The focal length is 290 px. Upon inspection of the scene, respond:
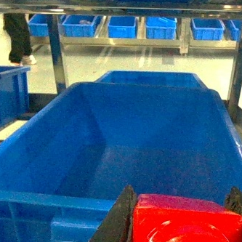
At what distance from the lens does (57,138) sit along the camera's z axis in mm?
555

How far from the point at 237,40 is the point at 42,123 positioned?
77.9cm

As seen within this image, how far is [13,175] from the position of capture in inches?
15.81

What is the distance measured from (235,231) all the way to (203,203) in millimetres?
12

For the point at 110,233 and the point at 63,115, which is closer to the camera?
the point at 110,233

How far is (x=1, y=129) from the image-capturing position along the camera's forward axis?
3.229 ft

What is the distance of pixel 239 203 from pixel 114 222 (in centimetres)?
3.7

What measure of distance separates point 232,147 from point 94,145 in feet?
1.303

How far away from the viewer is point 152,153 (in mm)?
699

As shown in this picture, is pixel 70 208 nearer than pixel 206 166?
Yes

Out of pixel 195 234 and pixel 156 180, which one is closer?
pixel 195 234

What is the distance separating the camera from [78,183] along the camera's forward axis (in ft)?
1.954

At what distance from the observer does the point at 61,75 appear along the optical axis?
3.679ft

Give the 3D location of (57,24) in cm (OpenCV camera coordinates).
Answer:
(-21.2, -32.7, 103.0)

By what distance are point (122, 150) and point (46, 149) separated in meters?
0.242

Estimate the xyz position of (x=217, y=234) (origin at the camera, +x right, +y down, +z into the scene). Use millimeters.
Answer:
(25, 29, 72)

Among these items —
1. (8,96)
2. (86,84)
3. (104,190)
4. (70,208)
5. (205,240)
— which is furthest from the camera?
(8,96)

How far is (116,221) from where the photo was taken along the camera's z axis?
76 mm

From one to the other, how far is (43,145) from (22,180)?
80 mm

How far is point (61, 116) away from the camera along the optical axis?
1.886 ft

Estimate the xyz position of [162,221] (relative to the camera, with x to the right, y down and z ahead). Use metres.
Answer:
(0.011, 0.027, 0.076)

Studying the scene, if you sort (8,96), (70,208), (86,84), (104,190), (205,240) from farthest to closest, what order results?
(8,96) → (86,84) → (104,190) → (70,208) → (205,240)

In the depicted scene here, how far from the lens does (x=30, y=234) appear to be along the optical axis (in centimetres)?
30.6
